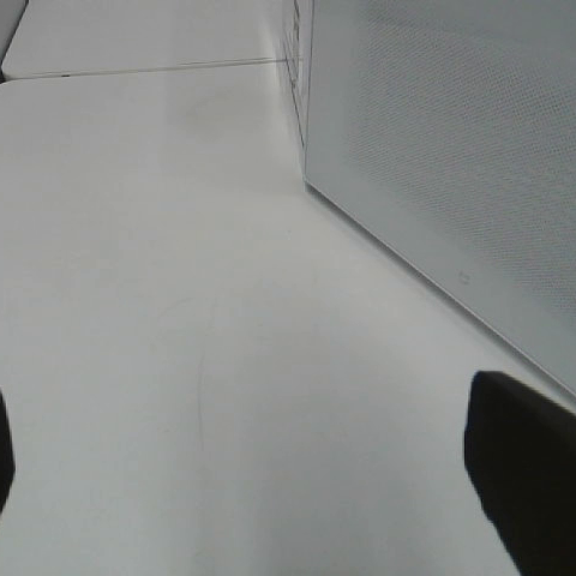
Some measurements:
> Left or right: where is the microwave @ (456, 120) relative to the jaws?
Right
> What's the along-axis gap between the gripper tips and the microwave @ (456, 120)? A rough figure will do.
~25 centimeters
